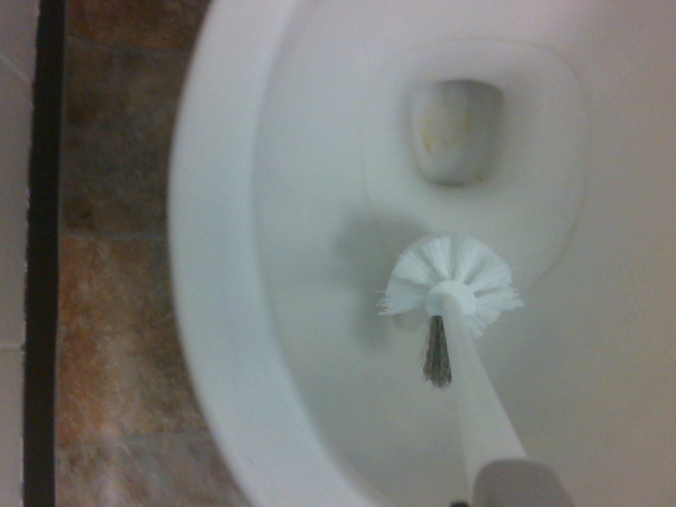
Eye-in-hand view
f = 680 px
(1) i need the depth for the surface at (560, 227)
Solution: It's about 47.1 centimetres away.
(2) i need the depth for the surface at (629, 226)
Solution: It's about 44.1 centimetres away.
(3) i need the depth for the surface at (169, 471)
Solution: It's about 60.5 centimetres away.
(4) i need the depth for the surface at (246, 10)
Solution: It's about 30.9 centimetres away.
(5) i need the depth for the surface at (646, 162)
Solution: It's about 44.0 centimetres away.
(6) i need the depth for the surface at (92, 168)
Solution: It's about 64.3 centimetres away.
